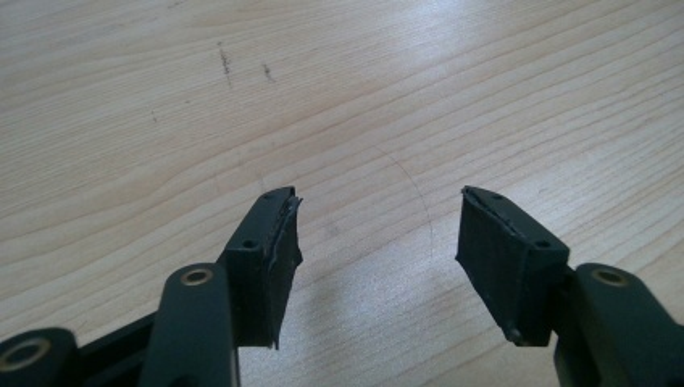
The depth of the spot at pixel [145, 286] is 138 mm.
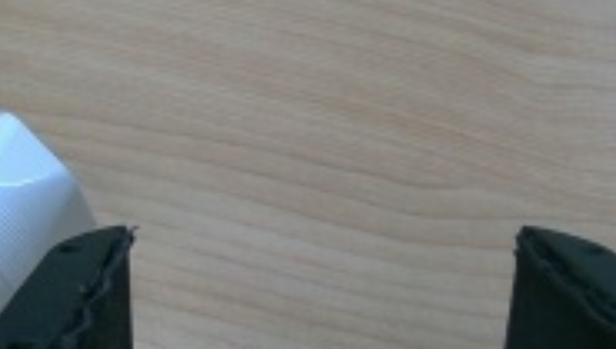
The depth of the spot at pixel [104, 144] is 202 mm.
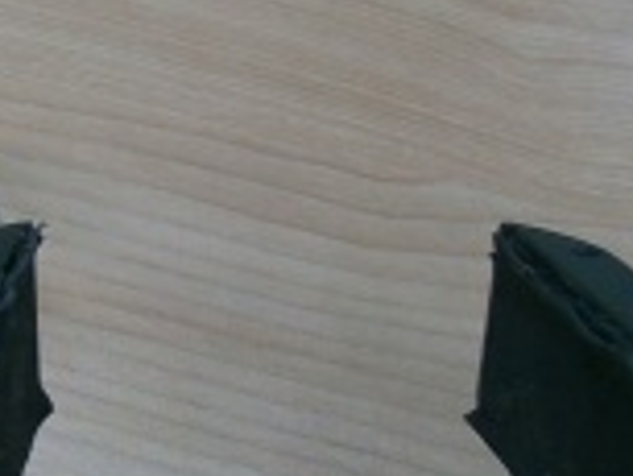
The depth of the spot at pixel [606, 200] is 206 mm.
